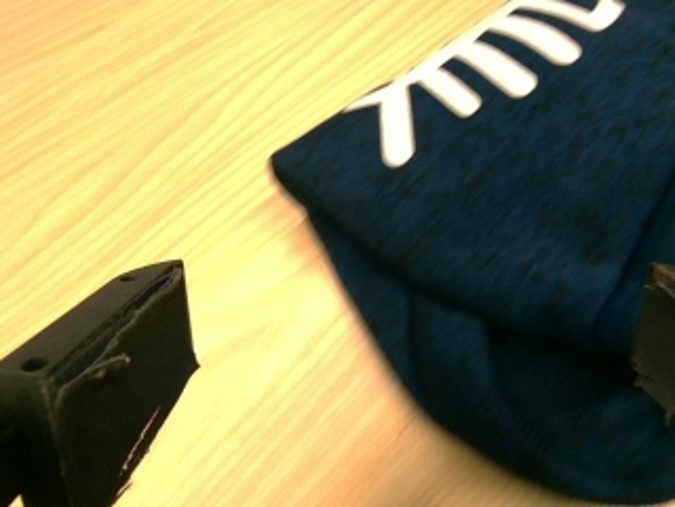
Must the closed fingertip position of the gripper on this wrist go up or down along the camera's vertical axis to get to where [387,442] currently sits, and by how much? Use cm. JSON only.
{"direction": "down", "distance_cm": 5.5}

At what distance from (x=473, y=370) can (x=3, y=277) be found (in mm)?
205

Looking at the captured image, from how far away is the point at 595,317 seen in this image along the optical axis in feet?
0.416

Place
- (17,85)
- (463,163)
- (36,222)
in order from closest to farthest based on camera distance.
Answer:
(463,163), (36,222), (17,85)

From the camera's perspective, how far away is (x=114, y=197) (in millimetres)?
227

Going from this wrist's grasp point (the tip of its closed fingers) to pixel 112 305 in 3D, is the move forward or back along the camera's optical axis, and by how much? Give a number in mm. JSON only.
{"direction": "back", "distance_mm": 37}

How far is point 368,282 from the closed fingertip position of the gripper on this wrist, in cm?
6.0

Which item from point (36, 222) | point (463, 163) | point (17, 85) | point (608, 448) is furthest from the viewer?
point (17, 85)

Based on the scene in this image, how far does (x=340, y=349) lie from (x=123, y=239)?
0.114 meters

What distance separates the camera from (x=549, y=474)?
0.129 metres

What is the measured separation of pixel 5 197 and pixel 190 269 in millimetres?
114

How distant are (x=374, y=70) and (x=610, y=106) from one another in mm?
129

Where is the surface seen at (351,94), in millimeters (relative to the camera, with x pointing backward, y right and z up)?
(-241, 8, 84)

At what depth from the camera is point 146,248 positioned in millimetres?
208

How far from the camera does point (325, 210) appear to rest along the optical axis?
172mm

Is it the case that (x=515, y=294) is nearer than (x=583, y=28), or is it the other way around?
(x=515, y=294)

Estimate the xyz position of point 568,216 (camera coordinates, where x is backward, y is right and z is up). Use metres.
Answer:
(-0.144, 0.076, 0.012)

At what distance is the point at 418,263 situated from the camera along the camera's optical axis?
0.154 m

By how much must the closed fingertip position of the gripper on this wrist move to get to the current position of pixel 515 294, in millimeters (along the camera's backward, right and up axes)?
(-27, 38, -5)

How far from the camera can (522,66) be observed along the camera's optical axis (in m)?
0.171

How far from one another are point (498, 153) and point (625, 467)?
0.105m

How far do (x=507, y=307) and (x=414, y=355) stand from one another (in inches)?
1.41

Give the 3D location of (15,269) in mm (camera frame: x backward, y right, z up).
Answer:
(-213, -143, -7)

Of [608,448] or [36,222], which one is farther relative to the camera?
[36,222]

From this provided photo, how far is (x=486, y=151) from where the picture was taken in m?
0.159

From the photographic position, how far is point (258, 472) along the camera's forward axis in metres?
0.152

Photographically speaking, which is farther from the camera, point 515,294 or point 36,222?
point 36,222
